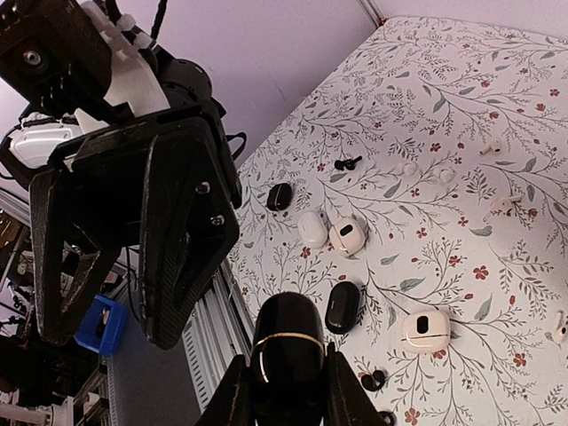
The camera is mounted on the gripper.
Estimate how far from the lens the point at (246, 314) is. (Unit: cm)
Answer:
Close to 47 cm.
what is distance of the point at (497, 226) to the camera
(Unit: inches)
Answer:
Depth: 11 in.
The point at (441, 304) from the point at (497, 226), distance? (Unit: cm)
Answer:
It's about 11 cm.
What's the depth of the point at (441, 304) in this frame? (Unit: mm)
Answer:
The point at (441, 304) sits about 289 mm away.
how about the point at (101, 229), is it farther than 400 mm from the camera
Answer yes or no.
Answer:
no
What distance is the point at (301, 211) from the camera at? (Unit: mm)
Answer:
Close to 509 mm.
